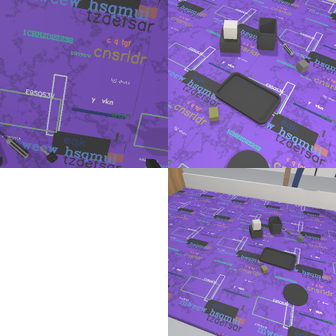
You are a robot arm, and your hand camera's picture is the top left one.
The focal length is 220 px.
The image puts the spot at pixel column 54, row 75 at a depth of 465 mm.
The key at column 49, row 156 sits 493 mm from the camera.
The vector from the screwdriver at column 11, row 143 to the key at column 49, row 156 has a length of 88 mm.
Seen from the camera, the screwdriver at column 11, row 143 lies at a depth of 478 mm.
